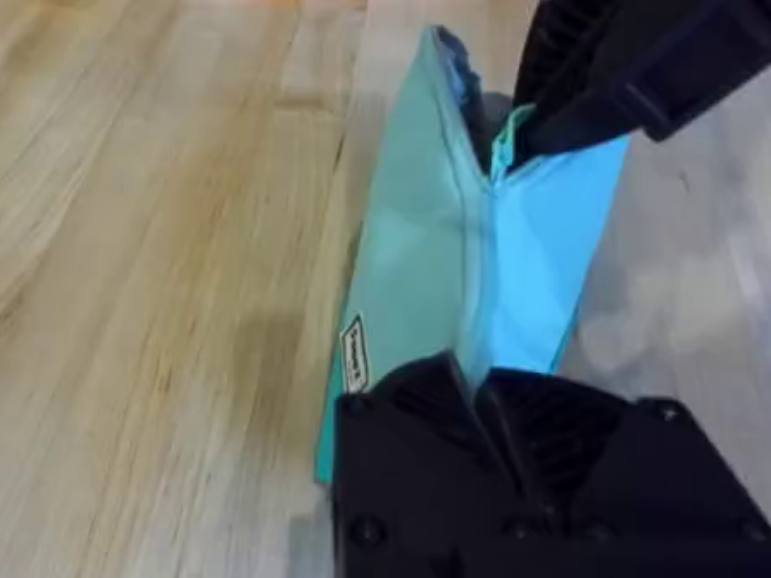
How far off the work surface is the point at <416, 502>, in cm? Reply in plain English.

Its height is 16.6 cm.

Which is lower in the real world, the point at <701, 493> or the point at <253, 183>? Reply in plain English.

The point at <253, 183> is lower.

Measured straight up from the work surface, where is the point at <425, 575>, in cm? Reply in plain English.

It's 17.4 cm up.

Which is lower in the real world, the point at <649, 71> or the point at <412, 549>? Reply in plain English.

It's the point at <649, 71>.

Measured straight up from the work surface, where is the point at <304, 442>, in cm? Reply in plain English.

It's 0.0 cm up.

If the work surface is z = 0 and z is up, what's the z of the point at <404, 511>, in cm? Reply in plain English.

It's 16.6 cm up.

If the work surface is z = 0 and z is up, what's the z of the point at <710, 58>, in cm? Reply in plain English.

It's 15.0 cm up.

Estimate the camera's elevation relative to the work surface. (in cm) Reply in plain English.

The camera is at 25.9 cm.

